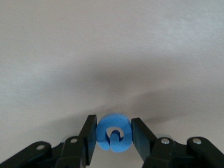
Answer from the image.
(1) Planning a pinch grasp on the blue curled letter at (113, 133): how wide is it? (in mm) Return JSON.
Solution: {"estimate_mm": 29}
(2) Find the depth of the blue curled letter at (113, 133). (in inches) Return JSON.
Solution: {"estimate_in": 5.7}
